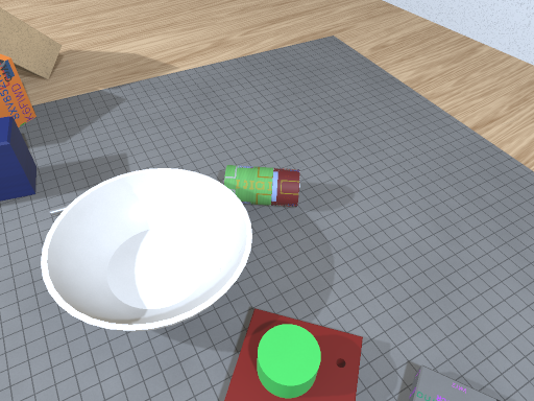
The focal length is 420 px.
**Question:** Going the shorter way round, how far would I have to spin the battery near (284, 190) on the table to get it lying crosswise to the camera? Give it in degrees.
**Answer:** 3°.

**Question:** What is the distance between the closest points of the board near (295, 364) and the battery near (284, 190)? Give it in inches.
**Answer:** 3.1 in.

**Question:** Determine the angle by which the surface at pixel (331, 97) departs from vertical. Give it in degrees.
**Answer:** 90°.

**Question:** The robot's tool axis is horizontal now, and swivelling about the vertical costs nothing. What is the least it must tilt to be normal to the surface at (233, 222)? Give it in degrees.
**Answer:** 32°.

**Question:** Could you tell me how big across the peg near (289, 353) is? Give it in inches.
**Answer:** 1.2 in.

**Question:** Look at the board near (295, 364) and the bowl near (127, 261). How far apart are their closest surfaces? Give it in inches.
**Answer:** 0.7 in.

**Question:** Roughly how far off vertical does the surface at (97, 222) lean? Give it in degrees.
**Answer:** 39°.

